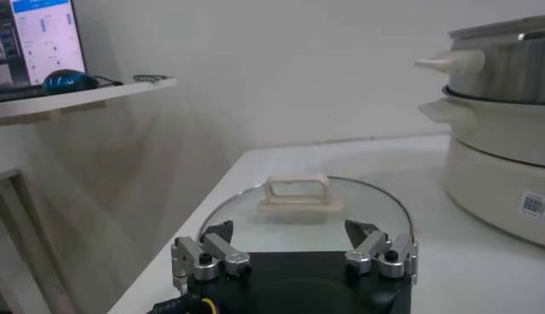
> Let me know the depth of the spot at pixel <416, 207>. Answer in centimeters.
39 centimeters
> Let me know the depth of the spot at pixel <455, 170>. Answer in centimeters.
36 centimeters
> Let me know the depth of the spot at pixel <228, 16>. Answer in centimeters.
65 centimeters
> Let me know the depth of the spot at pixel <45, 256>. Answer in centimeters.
103 centimeters
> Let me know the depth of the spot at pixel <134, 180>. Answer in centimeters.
86 centimeters
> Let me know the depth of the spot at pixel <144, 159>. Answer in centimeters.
83 centimeters
